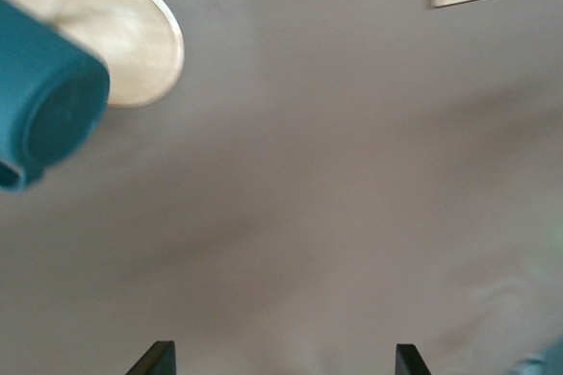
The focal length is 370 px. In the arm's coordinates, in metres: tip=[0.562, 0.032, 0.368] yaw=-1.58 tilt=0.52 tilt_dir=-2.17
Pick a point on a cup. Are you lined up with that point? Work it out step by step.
Cup: pixel (54, 86)
Where the gripper would land: (178, 165)
Gap right in the image ≈ -0.079 m
Gap up in the image ≈ 0.109 m
Image right, in the arm's axes = (cos(yaw), sin(yaw)) = (cos(-1.58), sin(-1.58)) = (-0.009, -1.000)
Image up, in the arm's axes = (-sin(yaw), cos(yaw)) = (1.000, -0.009)
Move = gap right × image right + gap up × image up = -0.079 × (-0.009, -1.000) + 0.109 × (1.000, -0.009) = (0.110, 0.078) m
New position = tip + move = (0.562, 0.032) + (0.110, 0.078) = (0.672, 0.110) m
Distance to move = √(0.110² + 0.078²) = 0.135 m
Lined up (within 0.02 m)? 0.135 ≥ 0.02, so no
